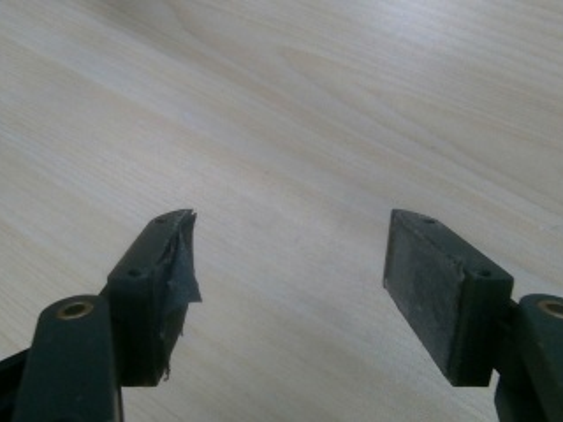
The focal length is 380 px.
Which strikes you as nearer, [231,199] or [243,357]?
[243,357]

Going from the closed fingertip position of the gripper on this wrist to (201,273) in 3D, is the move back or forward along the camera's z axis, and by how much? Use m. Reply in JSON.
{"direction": "forward", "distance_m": 0.044}

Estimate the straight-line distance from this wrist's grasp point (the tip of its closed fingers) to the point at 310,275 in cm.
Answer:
5.0

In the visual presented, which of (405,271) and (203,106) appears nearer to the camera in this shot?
(405,271)

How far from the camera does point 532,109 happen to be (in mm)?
184

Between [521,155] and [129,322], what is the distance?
17.8cm

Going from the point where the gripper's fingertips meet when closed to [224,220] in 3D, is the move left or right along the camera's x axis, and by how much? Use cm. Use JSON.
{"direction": "left", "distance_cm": 2.6}

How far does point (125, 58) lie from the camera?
0.196 metres

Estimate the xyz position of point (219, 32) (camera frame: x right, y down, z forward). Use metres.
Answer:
(-0.034, -0.095, 0.201)

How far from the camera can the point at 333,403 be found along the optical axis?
0.463 feet

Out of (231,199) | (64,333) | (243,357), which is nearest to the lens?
(64,333)

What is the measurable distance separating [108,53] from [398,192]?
0.538 feet

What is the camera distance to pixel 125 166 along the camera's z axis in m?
0.174

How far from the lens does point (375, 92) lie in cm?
18.8

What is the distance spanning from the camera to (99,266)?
0.157 m

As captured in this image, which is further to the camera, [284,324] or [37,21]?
[37,21]

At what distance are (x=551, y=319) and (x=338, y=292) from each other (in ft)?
0.302

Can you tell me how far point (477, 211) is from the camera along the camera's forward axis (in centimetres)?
16.7

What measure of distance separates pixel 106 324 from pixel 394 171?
5.58 inches

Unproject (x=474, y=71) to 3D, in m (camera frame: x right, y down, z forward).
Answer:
(0.093, -0.068, 0.192)

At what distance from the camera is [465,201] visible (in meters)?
0.169

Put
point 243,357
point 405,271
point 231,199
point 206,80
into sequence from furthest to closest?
point 206,80 > point 231,199 > point 243,357 > point 405,271

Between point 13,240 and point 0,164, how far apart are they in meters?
0.041

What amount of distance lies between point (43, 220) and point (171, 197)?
0.193 ft

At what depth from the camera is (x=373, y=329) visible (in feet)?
0.493

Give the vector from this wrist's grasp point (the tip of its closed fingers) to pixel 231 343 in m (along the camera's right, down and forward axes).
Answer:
(-0.020, 0.045, 0.035)

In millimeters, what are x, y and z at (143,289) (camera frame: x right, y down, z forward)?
(-25, 14, 67)
